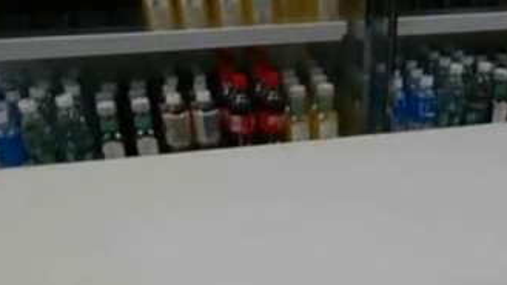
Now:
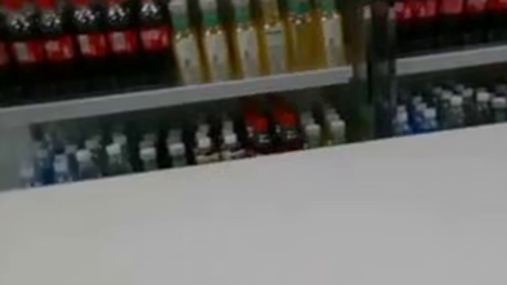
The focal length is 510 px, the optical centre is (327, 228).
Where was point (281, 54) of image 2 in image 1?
[266, 1]
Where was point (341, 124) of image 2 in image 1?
[329, 86]
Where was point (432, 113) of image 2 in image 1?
[428, 81]
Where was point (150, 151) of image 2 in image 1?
[108, 105]
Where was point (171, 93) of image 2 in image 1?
[135, 38]
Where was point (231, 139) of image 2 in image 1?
[204, 96]
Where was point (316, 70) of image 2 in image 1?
[306, 22]
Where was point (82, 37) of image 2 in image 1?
out of view
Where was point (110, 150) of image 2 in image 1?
[60, 101]
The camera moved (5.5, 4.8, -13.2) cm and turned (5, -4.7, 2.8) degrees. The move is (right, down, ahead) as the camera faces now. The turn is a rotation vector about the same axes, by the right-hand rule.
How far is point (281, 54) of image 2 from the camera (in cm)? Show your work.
Same point in image 1: (266, 1)
Lens distortion: small
Without the rotation = (266, 1) rotated by (-5, 4.7, -2.8) degrees = (300, 56)
Shift in x = 300 - 281 = 19 px
Pixels from centre = 300 - 327 = -27 px
Depth = (focal length * move right - pixels from centre * move ahead) / shift = (510 * 5.5 - (-27) * (-13.2)) / 19 = (2805 - 356.4) / 19 = 2448.6 / 19 = 128.9 cm
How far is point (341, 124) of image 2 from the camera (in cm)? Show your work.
Same point in image 1: (329, 86)
Lens distortion: small
Without the rotation = (329, 86) rotated by (-5, 4.7, -2.8) degrees = (365, 132)
Shift in x = 365 - 341 = 24 px
Pixels from centre = 365 - 327 = 38 px
Depth = (focal length * move right - pixels from centre * move ahead) / shift = (510 * 5.5 - 38 * (-13.2)) / 24 = (2805 - (-501.6)) / 24 = 3306.6 / 24 = 137.8 cm
